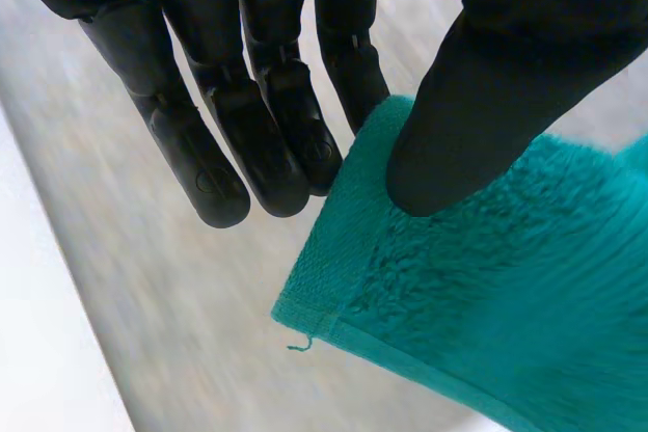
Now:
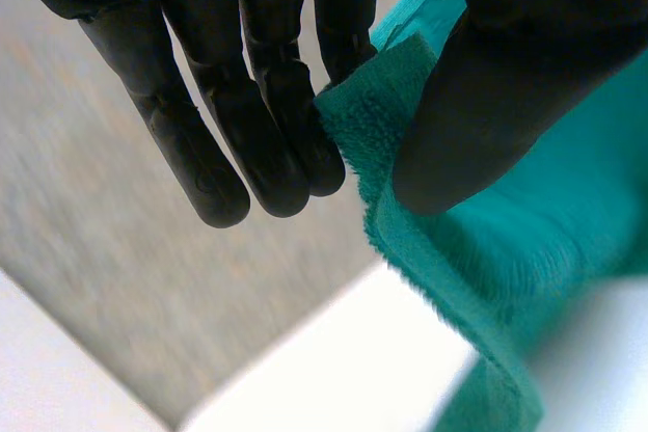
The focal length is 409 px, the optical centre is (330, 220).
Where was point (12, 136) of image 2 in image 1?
[143, 196]
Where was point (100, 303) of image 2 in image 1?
[169, 385]
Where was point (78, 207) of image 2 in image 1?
[179, 273]
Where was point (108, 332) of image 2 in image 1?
[167, 422]
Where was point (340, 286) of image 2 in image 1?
[446, 428]
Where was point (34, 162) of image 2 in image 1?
[154, 223]
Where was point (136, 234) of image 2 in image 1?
[226, 313]
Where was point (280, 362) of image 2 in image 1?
out of view
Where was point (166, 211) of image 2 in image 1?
[263, 294]
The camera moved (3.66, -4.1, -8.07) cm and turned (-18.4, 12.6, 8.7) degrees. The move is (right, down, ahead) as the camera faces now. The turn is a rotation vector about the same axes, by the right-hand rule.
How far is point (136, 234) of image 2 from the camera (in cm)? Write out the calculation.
Same point in image 1: (226, 313)
Lens distortion: small
With the camera's turn undone = (226, 313) rotated by (18.4, -12.6, -8.7) degrees = (133, 205)
Disparity in y = 205 - 234 = -29 px
Pixels from centre = 205 - 220 = -15 px
Depth = (focal length · move down - pixels from centre · move ahead) / disparity = (409 · (-4.1) - (-15) · (-8.07)) / (-29) = (-1676.9 - 121.05) / (-29) = -1797.95 / (-29) = 62.0 cm
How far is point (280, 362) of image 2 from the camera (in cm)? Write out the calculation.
Same point in image 1: out of view, so can't triangulate
Depth ≈ 65.4 cm
